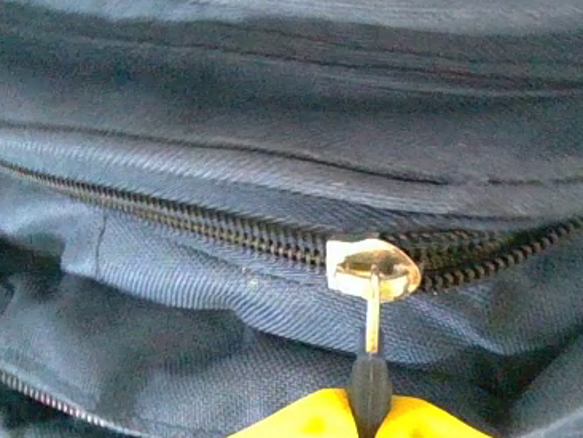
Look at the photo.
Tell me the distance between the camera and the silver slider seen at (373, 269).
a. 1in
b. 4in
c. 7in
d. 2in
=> b
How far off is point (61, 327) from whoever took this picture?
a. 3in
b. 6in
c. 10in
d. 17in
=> b
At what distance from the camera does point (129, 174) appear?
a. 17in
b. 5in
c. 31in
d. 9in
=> b
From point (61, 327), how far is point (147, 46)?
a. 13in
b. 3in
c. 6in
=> b
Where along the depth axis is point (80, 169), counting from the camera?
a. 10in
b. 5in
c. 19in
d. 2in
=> b
